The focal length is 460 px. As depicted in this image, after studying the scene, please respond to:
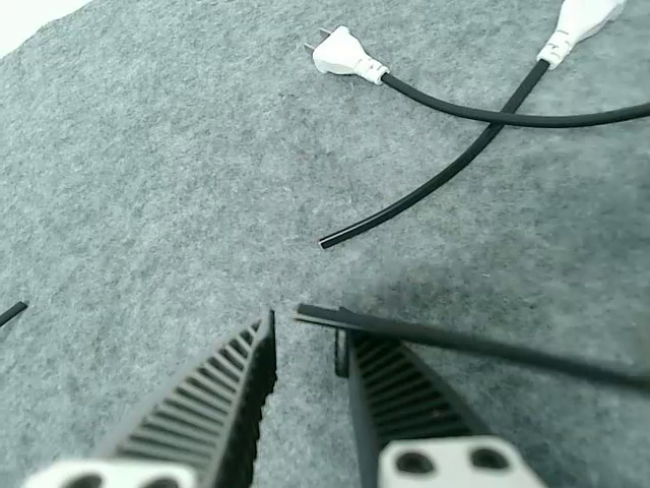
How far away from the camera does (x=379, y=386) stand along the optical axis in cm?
9.7

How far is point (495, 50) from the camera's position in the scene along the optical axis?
187mm

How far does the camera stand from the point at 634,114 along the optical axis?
6.22 inches

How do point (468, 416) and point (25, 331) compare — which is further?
point (25, 331)

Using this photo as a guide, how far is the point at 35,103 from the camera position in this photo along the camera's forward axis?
0.270 metres

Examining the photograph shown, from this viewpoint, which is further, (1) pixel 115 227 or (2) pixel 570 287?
(1) pixel 115 227

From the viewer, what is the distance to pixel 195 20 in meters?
0.252

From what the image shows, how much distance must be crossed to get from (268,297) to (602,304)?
4.46 inches

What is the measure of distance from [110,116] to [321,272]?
0.154m

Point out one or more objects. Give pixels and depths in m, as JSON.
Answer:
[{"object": "white connector", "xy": [585, 21], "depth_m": 0.173}, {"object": "white two-prong plug", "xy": [345, 56], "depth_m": 0.203}]

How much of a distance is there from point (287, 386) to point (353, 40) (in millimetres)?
150

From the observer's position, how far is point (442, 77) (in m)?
0.190

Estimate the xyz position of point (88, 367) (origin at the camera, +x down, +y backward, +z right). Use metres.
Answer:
(0.050, -0.191, -0.097)

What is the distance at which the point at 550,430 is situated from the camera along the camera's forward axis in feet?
0.438

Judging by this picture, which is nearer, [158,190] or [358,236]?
[358,236]

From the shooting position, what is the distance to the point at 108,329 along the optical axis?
0.639ft

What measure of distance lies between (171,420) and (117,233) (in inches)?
5.83

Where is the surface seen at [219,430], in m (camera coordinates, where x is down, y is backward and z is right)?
(0.034, -0.084, -0.019)
